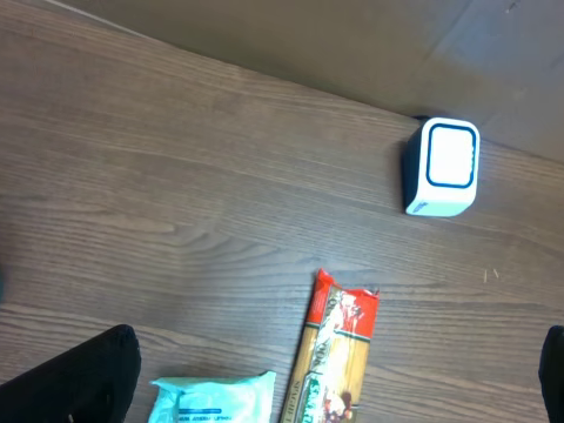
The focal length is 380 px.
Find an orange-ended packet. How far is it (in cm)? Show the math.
Pixel: (323, 395)
Edges: (300, 345), (366, 362)
Size in pixels = sqrt((366 - 300)**2 + (362 - 345)**2) = 68 px
Actual size ~ 8.2 cm
Distance = focal length * actual size / size in pixels = 380 * 8.2 / 68 = 45.8 cm
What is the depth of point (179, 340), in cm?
44.1
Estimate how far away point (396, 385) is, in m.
0.487
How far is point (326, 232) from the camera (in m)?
0.524
